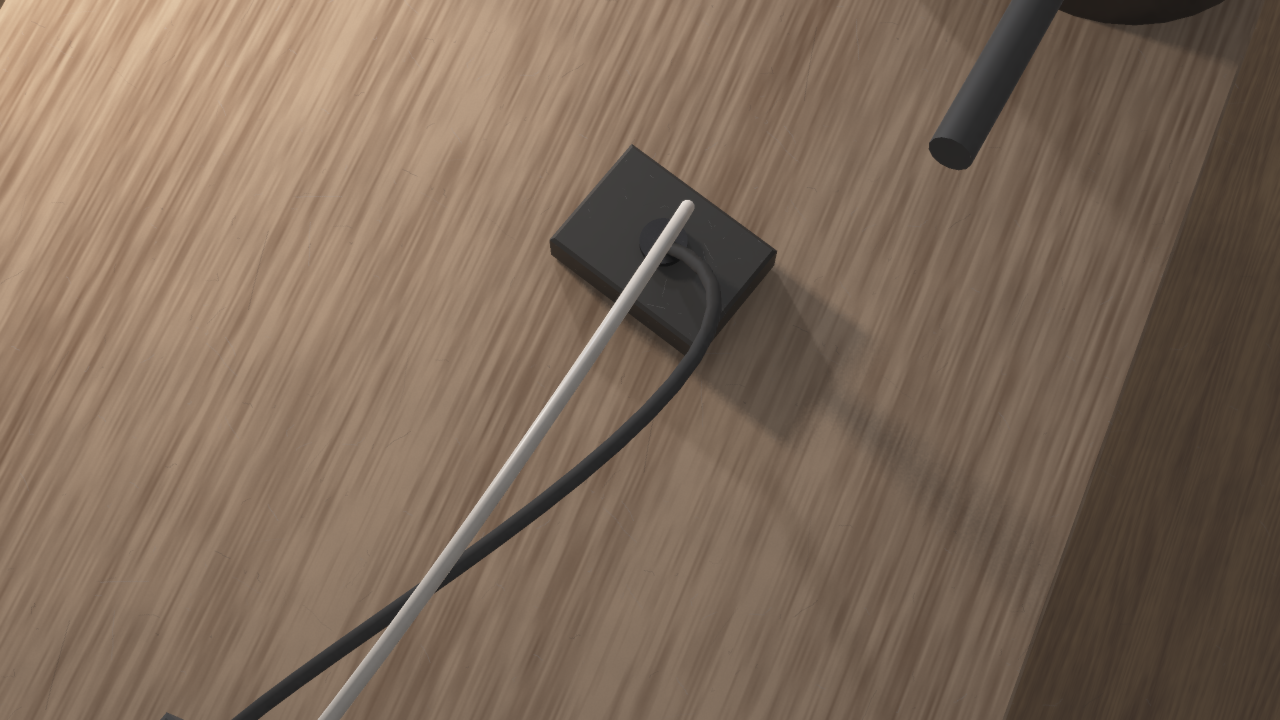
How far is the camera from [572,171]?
3.296 ft

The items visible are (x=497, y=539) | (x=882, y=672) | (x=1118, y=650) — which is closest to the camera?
(x=497, y=539)

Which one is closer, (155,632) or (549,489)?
(549,489)

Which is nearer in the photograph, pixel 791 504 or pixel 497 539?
pixel 497 539

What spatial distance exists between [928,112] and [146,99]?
0.43 metres

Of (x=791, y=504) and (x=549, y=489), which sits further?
(x=791, y=504)

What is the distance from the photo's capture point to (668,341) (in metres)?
0.97

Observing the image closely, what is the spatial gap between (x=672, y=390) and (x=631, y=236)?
0.627 ft

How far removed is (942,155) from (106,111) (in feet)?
1.50

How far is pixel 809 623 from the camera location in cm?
93.5

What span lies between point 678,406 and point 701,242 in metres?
0.09

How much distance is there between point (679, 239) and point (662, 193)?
2.9 cm

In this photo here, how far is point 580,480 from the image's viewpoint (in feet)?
2.53

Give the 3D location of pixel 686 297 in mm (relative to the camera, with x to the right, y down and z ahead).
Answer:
(24, -32, 956)

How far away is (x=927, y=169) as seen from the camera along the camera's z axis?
1006 mm

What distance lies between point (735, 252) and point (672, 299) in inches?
1.64

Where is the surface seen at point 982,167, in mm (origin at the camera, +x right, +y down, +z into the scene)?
(185, -104, 1006)

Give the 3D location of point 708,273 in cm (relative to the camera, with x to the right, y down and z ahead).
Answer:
(3.2, -4.1, 88.0)

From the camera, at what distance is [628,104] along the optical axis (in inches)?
39.99

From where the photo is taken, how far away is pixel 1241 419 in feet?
6.27

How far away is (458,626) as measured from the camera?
934mm

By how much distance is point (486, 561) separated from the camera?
944mm

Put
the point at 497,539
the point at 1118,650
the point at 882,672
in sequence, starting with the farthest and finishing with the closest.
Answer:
1. the point at 1118,650
2. the point at 882,672
3. the point at 497,539
